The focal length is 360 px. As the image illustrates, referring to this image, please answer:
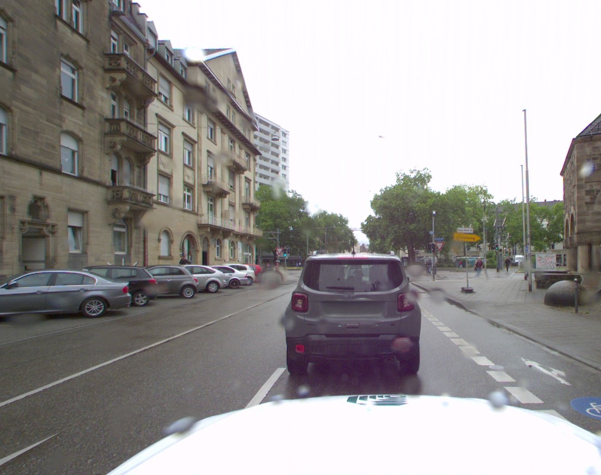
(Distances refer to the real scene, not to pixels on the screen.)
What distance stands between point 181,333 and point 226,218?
100 ft

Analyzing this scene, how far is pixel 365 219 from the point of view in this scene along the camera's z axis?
250ft

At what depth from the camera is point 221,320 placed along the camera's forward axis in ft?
34.6

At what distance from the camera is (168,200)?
29055mm

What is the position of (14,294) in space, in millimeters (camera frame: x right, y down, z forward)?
(-7413, 1559, 11337)

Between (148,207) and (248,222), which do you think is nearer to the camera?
(148,207)

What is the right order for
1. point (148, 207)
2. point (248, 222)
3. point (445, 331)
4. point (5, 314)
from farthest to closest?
point (248, 222)
point (148, 207)
point (5, 314)
point (445, 331)

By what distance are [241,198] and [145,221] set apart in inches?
771

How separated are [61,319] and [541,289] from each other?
1751cm

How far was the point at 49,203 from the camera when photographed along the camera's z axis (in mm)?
18967

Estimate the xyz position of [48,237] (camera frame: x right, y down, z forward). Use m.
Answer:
(-11.00, 0.08, 18.99)

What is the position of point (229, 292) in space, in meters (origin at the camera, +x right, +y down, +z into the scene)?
(-3.82, 3.14, 21.83)

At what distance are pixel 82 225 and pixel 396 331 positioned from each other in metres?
20.6

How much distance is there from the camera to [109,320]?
11.9 m

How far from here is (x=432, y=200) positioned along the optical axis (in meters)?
66.3

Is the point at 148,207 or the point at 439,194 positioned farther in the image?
the point at 439,194

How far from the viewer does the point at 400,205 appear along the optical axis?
68.9m

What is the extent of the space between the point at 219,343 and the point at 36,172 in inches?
602

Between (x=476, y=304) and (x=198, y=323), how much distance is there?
28.1 ft

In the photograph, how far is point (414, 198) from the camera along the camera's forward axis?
72943mm

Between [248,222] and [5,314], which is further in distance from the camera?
[248,222]

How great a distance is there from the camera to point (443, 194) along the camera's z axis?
2917 inches

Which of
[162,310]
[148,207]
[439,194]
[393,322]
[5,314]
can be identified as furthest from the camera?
[439,194]
